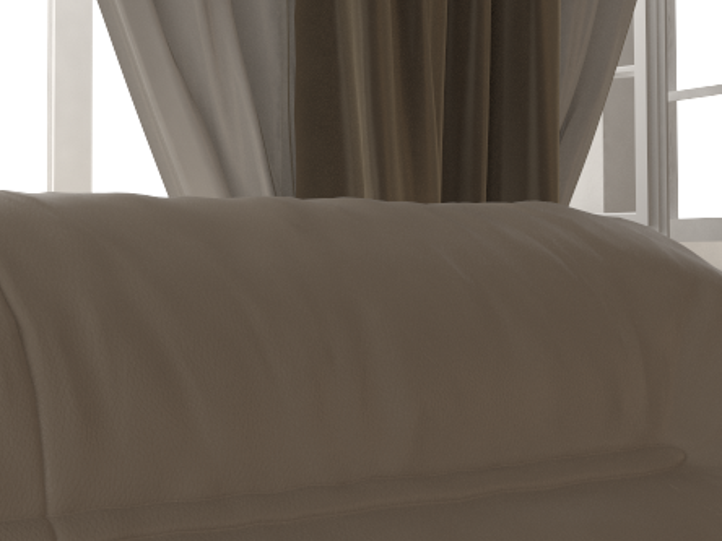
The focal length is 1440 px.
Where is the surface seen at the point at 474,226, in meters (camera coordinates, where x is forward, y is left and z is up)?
(1.36, -0.10, 0.04)

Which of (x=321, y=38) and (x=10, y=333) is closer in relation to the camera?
(x=10, y=333)

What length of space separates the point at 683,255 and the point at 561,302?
9.4 inches

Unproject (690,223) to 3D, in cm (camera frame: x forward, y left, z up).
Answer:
(324, -70, 10)

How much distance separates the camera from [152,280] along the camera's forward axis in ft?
3.44

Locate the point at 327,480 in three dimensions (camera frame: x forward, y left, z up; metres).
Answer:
(1.07, 0.03, -0.15)

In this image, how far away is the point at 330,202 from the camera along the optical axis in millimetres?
1348

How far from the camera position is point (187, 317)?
1041mm

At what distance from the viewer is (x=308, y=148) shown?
1958 millimetres

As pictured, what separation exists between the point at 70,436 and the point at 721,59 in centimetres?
343

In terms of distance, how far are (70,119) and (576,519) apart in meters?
1.78

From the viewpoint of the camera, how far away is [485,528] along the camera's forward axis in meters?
1.11

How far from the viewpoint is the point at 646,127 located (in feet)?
9.14

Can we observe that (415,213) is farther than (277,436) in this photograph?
Yes

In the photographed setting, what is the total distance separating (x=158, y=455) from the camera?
976mm

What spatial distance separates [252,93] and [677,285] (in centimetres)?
82

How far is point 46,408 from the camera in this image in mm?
932

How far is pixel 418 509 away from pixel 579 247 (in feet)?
1.30

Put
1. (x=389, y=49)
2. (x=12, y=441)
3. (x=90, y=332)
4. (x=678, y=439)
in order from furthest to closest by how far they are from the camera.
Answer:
(x=389, y=49) → (x=678, y=439) → (x=90, y=332) → (x=12, y=441)

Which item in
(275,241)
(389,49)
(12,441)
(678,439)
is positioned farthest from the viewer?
(389,49)

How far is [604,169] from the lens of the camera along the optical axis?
298cm

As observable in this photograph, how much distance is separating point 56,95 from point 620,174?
1152 mm

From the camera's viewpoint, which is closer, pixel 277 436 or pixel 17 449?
pixel 17 449
